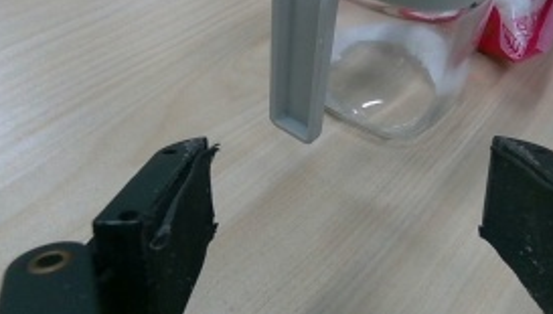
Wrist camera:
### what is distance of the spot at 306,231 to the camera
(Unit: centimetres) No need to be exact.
17 centimetres

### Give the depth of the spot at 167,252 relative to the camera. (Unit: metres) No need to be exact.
0.07 metres

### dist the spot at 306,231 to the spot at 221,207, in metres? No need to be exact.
0.04 metres

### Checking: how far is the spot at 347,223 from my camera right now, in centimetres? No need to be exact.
17 centimetres

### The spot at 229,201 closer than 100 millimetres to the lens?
no

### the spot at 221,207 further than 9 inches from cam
no

